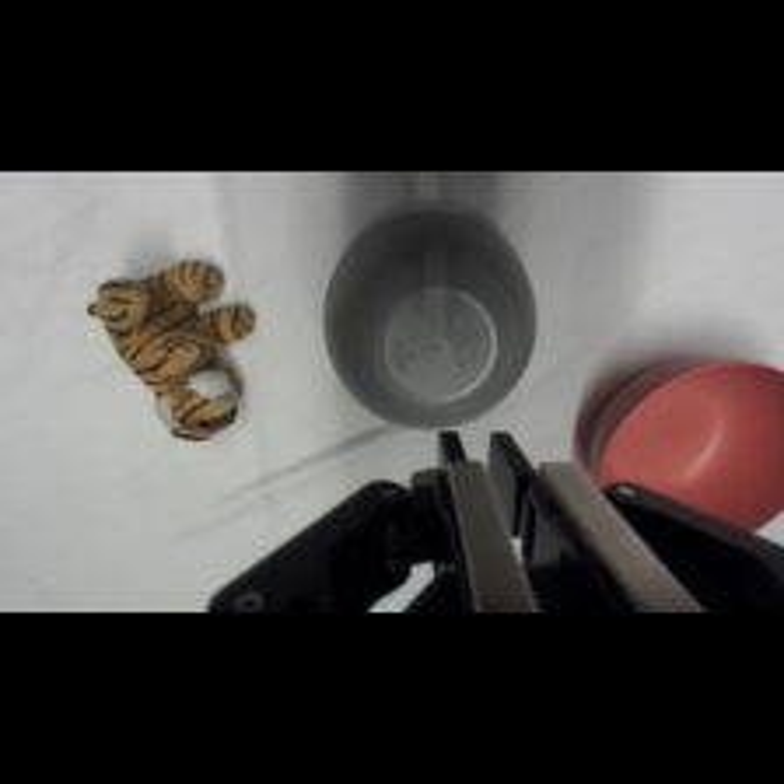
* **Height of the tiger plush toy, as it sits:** 74 mm
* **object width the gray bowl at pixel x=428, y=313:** 155 mm
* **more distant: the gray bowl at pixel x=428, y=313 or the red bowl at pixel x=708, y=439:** The red bowl
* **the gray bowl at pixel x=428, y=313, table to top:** 64 mm
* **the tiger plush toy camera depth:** 303 mm
